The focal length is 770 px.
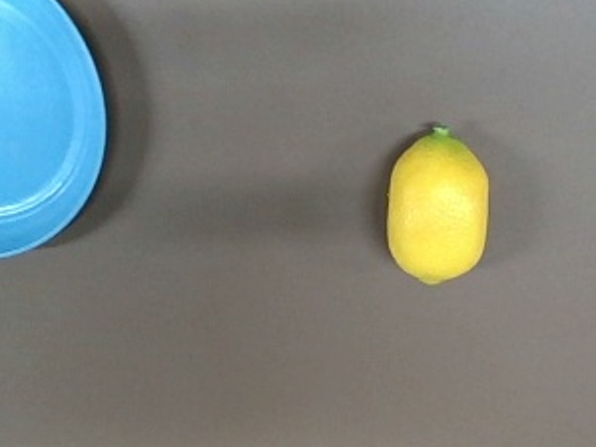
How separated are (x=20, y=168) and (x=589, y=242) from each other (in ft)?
1.188

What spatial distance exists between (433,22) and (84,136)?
22.3 centimetres

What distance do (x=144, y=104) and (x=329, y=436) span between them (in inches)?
10.22

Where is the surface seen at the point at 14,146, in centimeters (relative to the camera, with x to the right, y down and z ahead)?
(-17.6, -4.8, 50.1)

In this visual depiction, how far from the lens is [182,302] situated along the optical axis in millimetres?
529

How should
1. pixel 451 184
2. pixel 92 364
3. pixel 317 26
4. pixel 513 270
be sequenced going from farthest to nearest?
pixel 92 364
pixel 513 270
pixel 317 26
pixel 451 184

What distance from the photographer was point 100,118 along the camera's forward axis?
474mm

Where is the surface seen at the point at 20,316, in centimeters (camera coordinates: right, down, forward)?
(-19.0, 6.4, 55.1)

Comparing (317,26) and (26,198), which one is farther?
(26,198)

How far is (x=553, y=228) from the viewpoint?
1.551 ft

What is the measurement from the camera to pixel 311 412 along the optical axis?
1.780 feet

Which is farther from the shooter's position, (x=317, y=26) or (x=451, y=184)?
(x=317, y=26)

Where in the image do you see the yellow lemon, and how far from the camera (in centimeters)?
(439, 208), 42.1 centimeters

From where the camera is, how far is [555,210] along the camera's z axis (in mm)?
469

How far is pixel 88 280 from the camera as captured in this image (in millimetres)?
534

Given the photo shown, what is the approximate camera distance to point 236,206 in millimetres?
501

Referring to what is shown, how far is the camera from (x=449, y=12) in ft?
1.447

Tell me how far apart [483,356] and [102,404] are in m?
0.272
